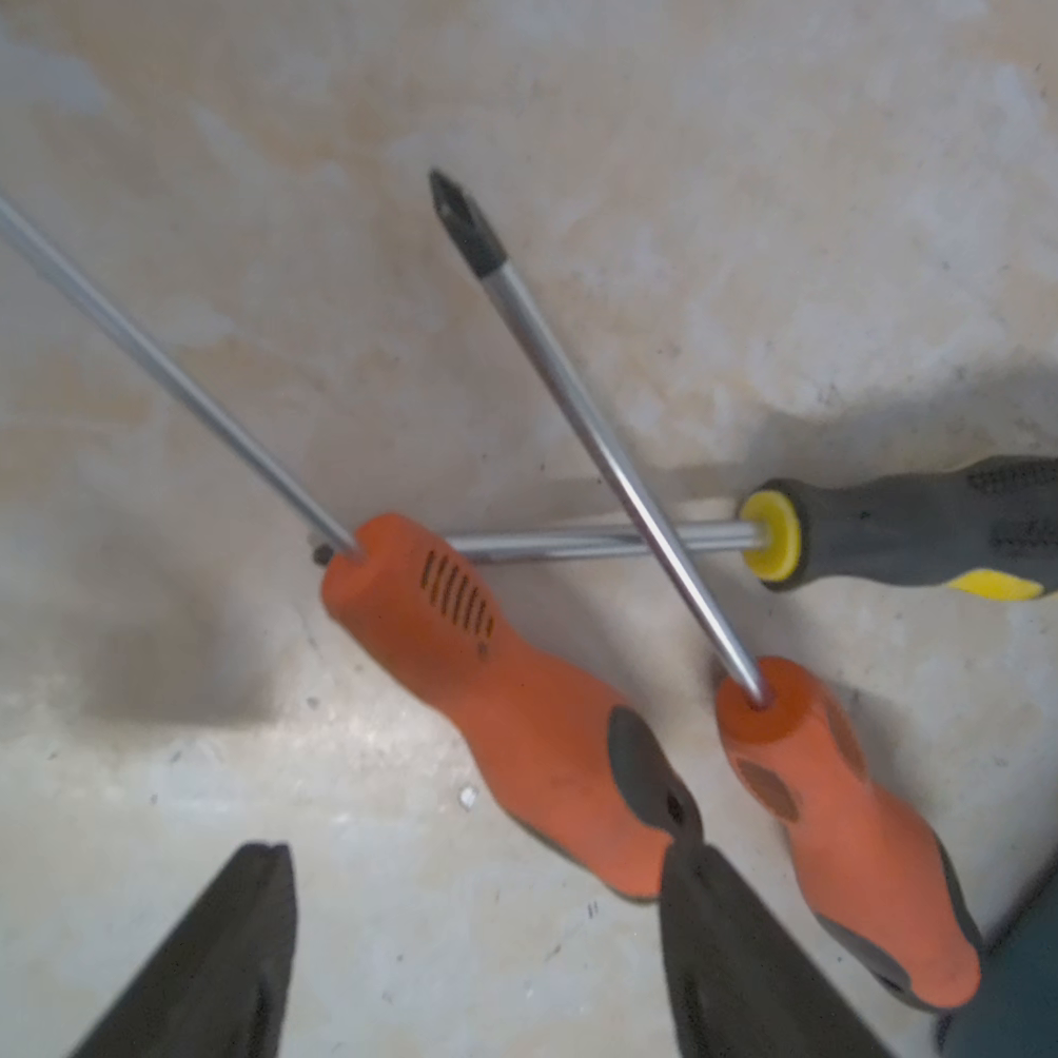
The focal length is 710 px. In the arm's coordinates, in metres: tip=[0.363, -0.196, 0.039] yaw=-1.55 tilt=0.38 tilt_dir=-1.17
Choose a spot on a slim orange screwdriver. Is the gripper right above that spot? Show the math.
Slim orange screwdriver: at (575, 770)
Going straight down, the gripper lands at: (399, 731)
Offset right in the picture: about 0.020 m
Offset up in the picture: about 0.006 m, ignoring height (the point only appears below the landing spot because of the viewpoint)
Picture right, in the arm's axes = (cos(yaw), sin(yaw)) = (cos(-1.55), sin(-1.55)) = (0.021, -1.000)
Picture up, in the arm's axes = (-sin(yaw), cos(yaw)) = (1.000, 0.021)
Move = offset right * picture right + offset up * picture up = 0.020 * (0.021, -1.000) + 0.006 * (1.000, 0.021) = (0.006, -0.020) m
Target = tip + move = (0.363, -0.196) + (0.006, -0.020) = (0.369, -0.216) m
Distance to move = sqrt(0.006^2 + (-0.020)^2) = 0.021 m
Lined up (within 0.02 m)? 0.021 >= 0.02, so no
